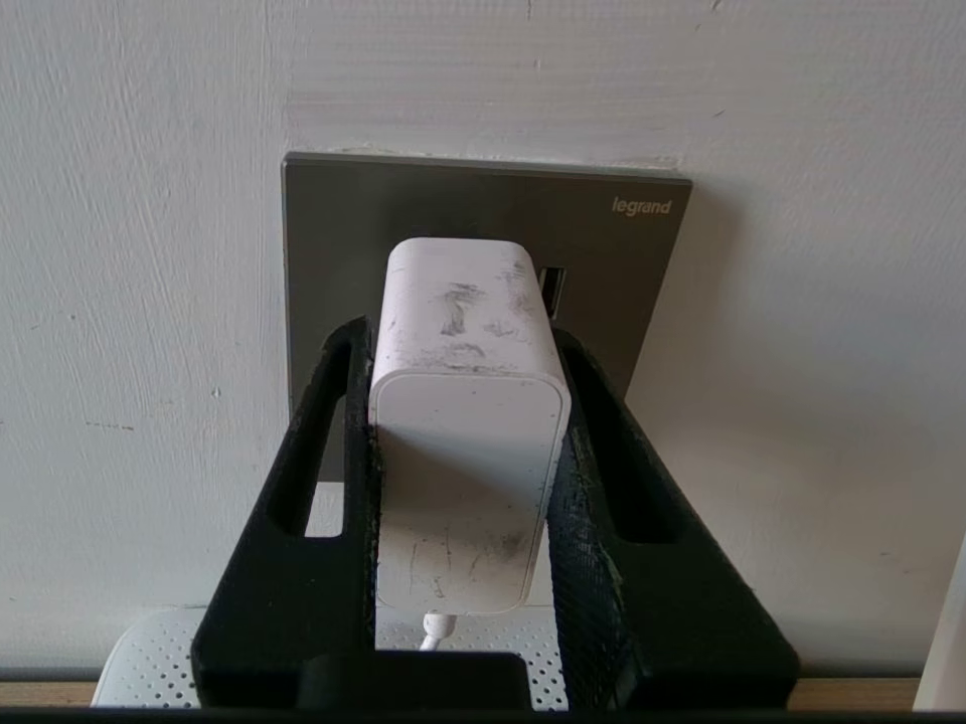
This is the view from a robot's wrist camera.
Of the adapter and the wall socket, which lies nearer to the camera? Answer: the adapter
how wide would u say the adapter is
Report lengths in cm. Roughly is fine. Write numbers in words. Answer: three centimetres
